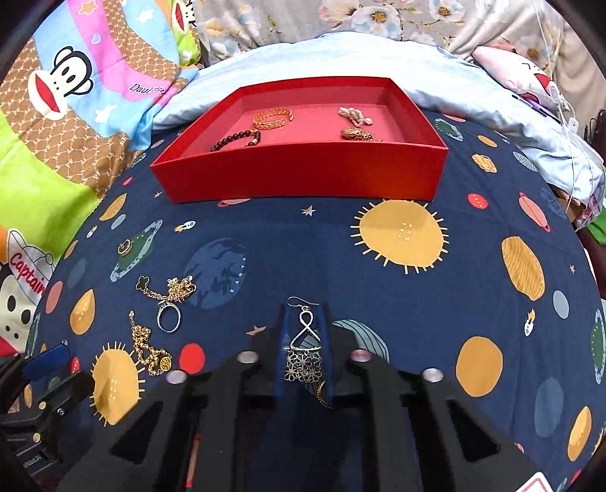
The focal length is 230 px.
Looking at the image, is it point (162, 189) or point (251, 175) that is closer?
point (251, 175)

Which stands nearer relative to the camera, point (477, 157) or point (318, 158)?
point (318, 158)

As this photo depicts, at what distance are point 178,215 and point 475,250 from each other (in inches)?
9.67

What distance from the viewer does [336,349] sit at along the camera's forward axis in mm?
85

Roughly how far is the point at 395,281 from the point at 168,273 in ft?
0.520

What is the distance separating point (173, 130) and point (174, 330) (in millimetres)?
436

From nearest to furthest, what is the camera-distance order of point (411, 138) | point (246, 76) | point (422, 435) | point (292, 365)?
point (422, 435) → point (292, 365) → point (411, 138) → point (246, 76)

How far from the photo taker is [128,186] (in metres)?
0.262

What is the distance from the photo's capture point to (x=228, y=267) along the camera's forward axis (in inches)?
5.98

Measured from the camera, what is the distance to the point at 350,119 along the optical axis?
26.7 centimetres

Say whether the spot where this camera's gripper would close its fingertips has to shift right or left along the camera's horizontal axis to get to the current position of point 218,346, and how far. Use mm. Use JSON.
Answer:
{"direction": "left", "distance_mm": 50}

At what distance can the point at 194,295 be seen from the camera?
5.63 inches

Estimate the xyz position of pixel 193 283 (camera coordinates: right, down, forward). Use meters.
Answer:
(-0.076, 0.020, 0.148)

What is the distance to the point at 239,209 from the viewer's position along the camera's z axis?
0.599 feet

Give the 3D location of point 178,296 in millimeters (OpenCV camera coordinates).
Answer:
(-85, 29, 142)

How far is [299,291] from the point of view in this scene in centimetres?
13.6

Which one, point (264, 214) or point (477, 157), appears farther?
point (477, 157)

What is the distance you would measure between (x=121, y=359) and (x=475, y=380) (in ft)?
0.742

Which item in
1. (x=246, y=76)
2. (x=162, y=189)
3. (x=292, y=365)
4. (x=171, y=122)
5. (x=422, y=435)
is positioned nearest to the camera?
(x=422, y=435)

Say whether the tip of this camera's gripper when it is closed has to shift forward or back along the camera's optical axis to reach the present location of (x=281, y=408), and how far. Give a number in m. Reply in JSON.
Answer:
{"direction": "back", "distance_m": 0.031}

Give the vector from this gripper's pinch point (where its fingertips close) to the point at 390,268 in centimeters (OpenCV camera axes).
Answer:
(5.1, -2.8, 0.7)

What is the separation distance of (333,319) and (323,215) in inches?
3.03

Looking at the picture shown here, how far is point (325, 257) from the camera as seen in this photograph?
147 mm

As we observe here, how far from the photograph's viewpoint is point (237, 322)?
0.129 m

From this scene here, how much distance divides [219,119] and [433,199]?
0.900 ft

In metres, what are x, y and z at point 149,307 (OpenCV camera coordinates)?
(-0.112, 0.039, 0.140)

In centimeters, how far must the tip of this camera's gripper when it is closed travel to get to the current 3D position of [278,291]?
2.3
